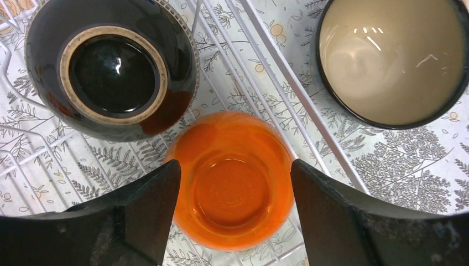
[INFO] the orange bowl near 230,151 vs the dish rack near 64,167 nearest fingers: the orange bowl
